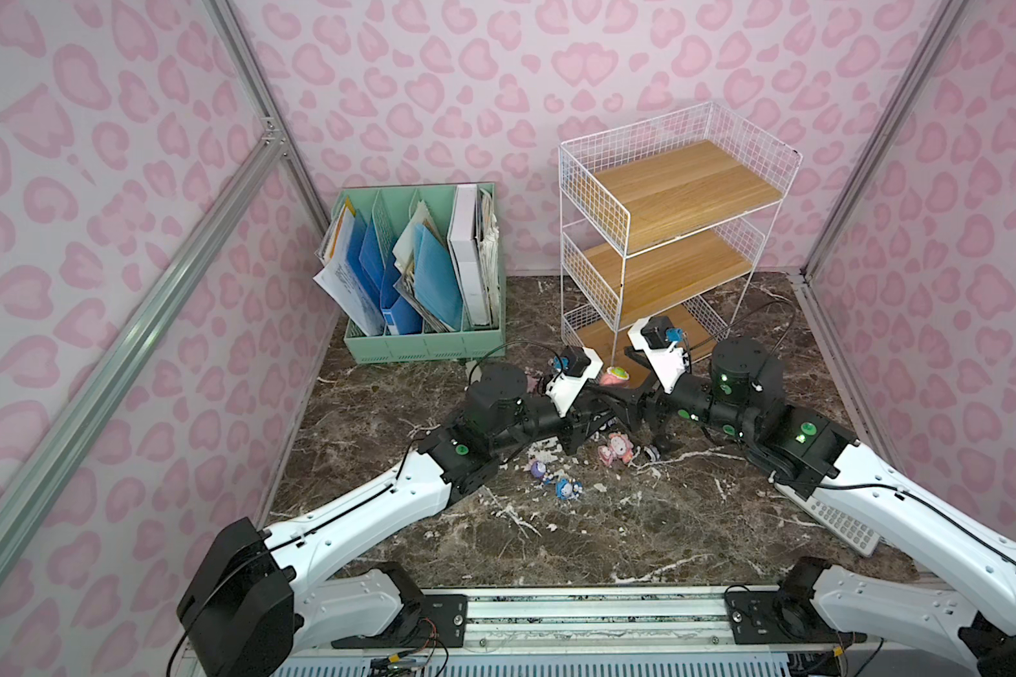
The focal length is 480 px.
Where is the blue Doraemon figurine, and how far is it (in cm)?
(566, 489), 86.0 cm
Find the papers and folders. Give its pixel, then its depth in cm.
(430, 281), 95.7 cm
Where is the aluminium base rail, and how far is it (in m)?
(436, 619), 0.749 m
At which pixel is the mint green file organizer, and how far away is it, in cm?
(438, 344), 103.1 cm
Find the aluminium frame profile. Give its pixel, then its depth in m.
(150, 326), 0.631 m
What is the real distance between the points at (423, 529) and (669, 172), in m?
0.74
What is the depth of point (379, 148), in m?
1.00
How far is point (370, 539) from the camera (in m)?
0.49
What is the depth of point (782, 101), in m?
0.94
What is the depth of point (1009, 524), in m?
0.75
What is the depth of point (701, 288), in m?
0.87
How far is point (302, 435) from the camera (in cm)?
96.2
